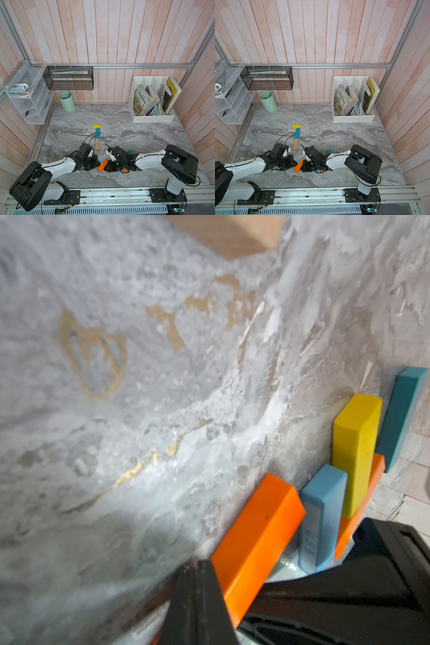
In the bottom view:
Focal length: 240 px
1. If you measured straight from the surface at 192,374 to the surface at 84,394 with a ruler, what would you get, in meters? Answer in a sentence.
Going straight from the surface at 192,374 to the surface at 84,394 covers 0.029m.
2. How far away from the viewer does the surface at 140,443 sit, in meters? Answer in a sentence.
The range from the camera to the surface at 140,443 is 0.062m.
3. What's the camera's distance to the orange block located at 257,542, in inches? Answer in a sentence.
The distance between the lens and the orange block located at 257,542 is 3.9in.
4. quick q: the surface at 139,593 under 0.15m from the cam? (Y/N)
Y.
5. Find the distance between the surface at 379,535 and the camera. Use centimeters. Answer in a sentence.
The depth of the surface at 379,535 is 12.9cm.
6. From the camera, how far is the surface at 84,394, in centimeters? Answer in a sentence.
In this image, the depth of the surface at 84,394 is roughly 4.9cm.
